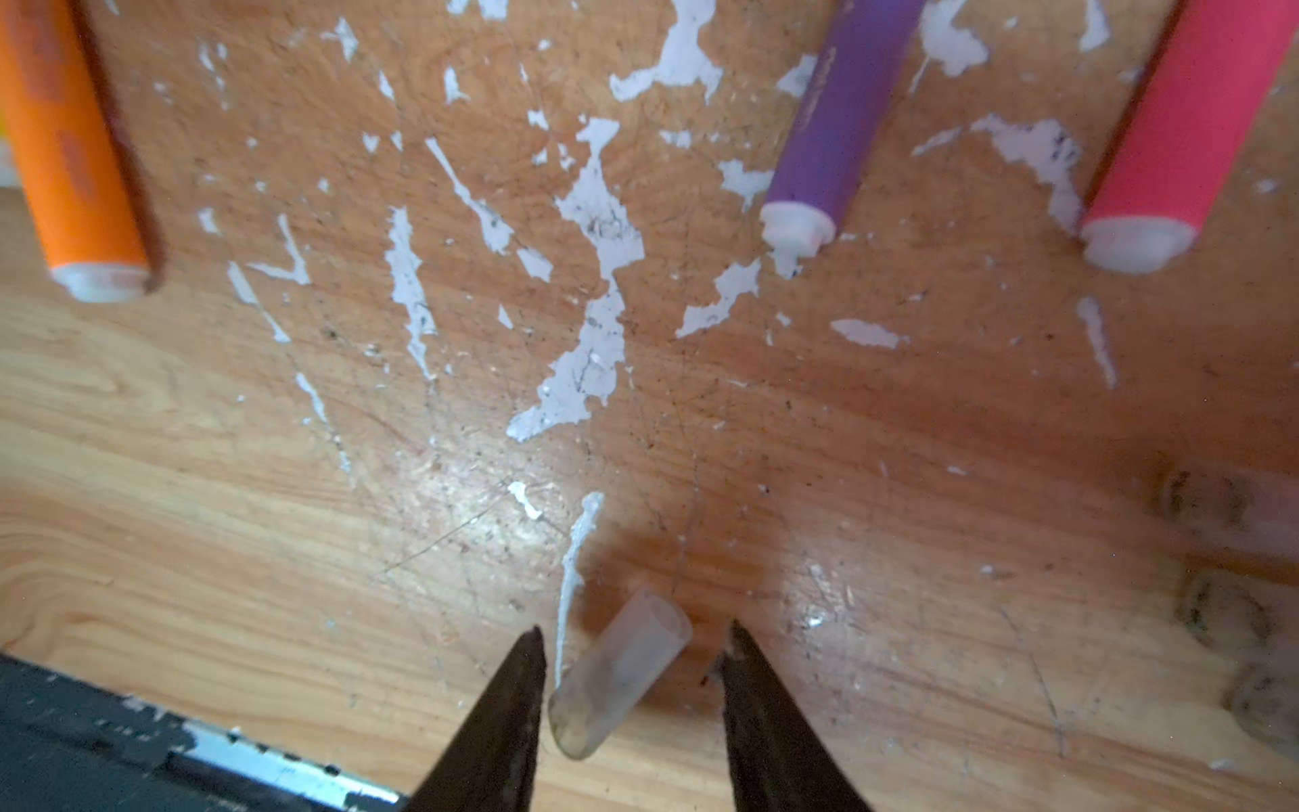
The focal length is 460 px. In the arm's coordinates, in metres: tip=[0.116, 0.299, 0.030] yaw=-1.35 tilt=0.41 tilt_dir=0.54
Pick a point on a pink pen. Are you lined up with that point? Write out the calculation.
Pink pen: pixel (1170, 164)
Spot straight below the gripper: (633, 634)
Error right in the picture ≈ 0.098 m
Error up in the picture ≈ 0.089 m
Picture right, in the arm's axes = (cos(yaw), sin(yaw)) = (cos(-1.35), sin(-1.35)) = (0.219, -0.976)
Picture up, in the arm's axes = (-sin(yaw), cos(yaw)) = (0.976, 0.219)
Move = error right × picture right + error up × picture up = 0.098 × (0.219, -0.976) + 0.089 × (0.976, 0.219) = (0.108, -0.076) m
Target = tip + move = (0.116, 0.299) + (0.108, -0.076) = (0.224, 0.223) m
Distance to move = √(0.108² + (-0.076)²) = 0.132 m
Lined up (within 0.02 m)? 0.132 ≥ 0.02, so no
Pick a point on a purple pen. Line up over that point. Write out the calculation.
Purple pen: pixel (846, 99)
Spot straight below the gripper: (633, 634)
Error right in the picture ≈ 0.041 m
Error up in the picture ≈ 0.102 m
Picture right, in the arm's axes = (cos(yaw), sin(yaw)) = (cos(-1.35), sin(-1.35)) = (0.219, -0.976)
Picture up, in the arm's axes = (-sin(yaw), cos(yaw)) = (0.976, 0.219)
Move = error right × picture right + error up × picture up = 0.041 × (0.219, -0.976) + 0.102 × (0.976, 0.219) = (0.109, -0.018) m
Target = tip + move = (0.116, 0.299) + (0.109, -0.018) = (0.225, 0.281) m
Distance to move = √(0.109² + (-0.018)²) = 0.110 m
Already lined up (within 0.02 m)? 0.110 ≥ 0.02, so no
